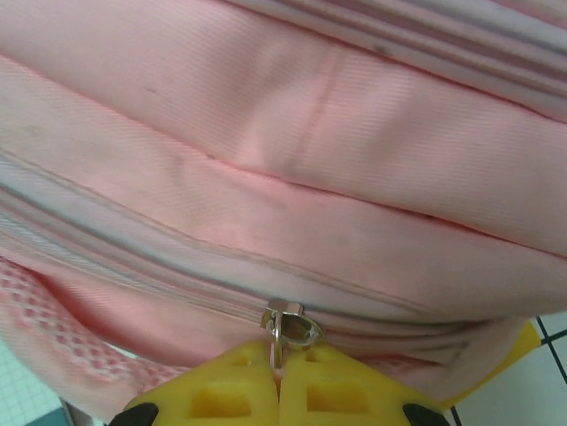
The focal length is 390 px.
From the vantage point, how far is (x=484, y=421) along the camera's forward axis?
25.5cm

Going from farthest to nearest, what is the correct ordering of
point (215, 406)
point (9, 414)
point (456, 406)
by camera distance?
point (456, 406) → point (9, 414) → point (215, 406)

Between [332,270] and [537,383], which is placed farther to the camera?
[537,383]

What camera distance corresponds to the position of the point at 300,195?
0.080 meters

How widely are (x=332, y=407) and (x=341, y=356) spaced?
11 mm

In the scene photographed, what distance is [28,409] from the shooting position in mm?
181

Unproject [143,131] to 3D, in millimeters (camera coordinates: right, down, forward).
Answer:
(-28, -16, 77)

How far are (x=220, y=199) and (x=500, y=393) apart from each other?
27.5 centimetres

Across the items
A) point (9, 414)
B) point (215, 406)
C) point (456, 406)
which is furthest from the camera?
point (456, 406)

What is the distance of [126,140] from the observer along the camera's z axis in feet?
0.255

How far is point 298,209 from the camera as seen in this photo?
0.080 metres

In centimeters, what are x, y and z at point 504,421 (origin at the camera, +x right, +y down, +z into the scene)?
(14.6, 13.8, 26.0)

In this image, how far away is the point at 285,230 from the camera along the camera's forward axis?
8.1 cm

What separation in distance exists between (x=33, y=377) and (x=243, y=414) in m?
0.173

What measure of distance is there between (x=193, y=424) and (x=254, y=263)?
3.4 centimetres

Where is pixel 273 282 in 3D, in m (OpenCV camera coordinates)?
(-0.002, 0.015, 0.085)

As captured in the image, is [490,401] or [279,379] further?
[490,401]

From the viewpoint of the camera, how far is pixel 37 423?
0.587 ft

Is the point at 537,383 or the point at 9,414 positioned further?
the point at 537,383

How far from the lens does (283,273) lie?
3.31 inches

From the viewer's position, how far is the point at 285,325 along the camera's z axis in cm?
8.5

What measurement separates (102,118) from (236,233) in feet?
0.116
